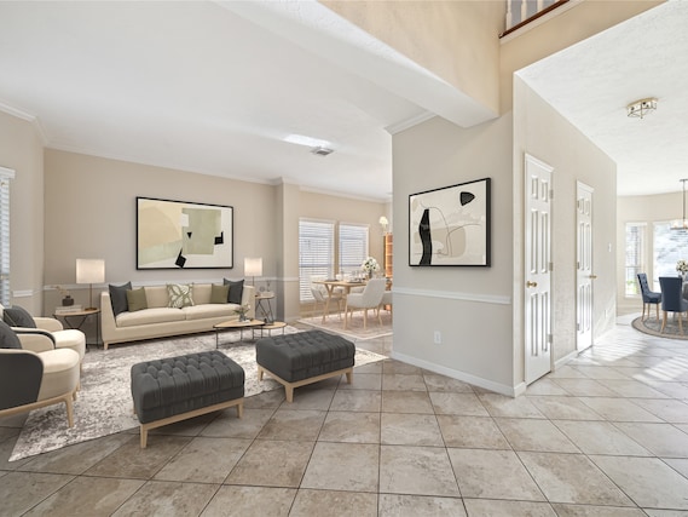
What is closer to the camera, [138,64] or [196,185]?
[138,64]

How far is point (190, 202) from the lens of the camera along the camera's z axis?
6077 mm

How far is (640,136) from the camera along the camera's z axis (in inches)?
164

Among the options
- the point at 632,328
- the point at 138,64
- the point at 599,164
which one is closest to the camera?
the point at 138,64

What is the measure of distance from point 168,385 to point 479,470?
2055 mm

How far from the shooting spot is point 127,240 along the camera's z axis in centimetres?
554

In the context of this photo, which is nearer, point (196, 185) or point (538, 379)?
point (538, 379)

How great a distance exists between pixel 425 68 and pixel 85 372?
4.44m

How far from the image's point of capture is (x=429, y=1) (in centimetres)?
232

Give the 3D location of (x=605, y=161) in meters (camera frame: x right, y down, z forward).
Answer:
(3.88, -1.44, 4.91)

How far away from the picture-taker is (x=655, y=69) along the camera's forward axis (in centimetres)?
273

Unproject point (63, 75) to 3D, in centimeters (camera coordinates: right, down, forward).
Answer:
(-248, -162, 312)

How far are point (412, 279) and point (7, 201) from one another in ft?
14.6

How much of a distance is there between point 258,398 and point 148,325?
2.88 metres

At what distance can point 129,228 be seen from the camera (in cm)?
556

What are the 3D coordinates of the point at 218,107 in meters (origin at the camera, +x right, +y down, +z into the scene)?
(-1.34, -1.62, 3.70)

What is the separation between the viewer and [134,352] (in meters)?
4.58

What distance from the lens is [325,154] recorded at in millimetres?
5209

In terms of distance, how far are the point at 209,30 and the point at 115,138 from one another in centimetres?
305

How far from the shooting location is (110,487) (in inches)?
74.6

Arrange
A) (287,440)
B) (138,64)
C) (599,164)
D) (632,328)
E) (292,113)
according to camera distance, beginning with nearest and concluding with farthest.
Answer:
1. (287,440)
2. (138,64)
3. (292,113)
4. (599,164)
5. (632,328)

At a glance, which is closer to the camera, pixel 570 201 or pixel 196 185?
pixel 570 201

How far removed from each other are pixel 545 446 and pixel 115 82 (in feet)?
15.0
